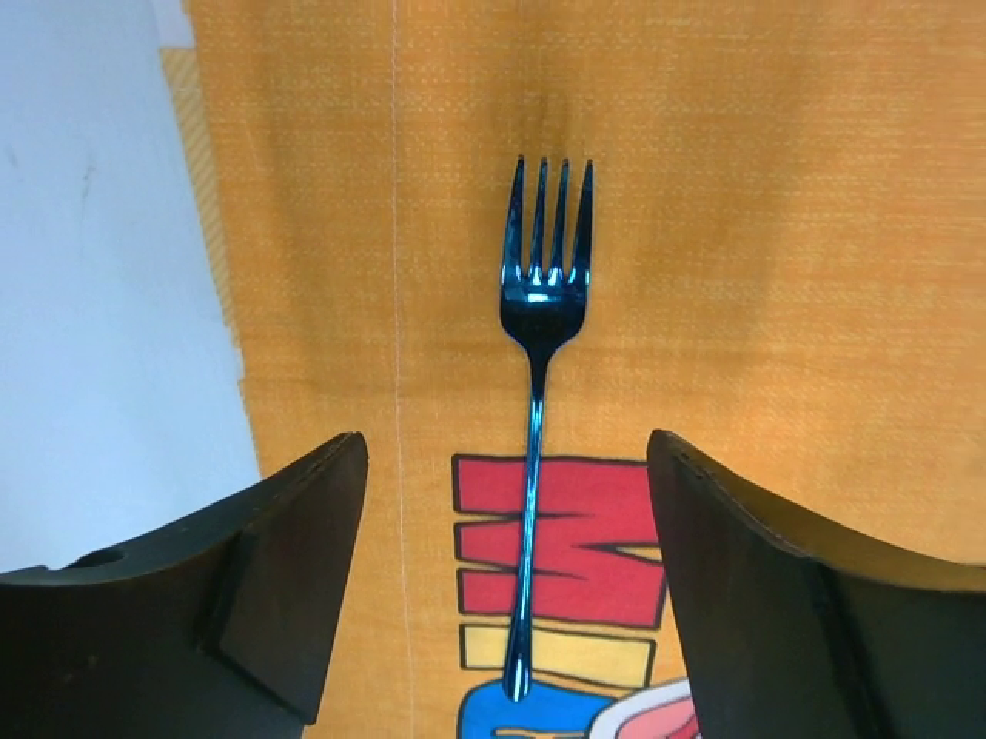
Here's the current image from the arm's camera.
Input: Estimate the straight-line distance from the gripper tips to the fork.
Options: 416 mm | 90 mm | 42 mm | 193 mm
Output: 42 mm
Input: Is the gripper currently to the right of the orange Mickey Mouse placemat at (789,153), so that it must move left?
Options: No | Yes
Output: No
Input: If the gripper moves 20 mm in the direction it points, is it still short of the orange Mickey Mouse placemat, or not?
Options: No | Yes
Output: Yes
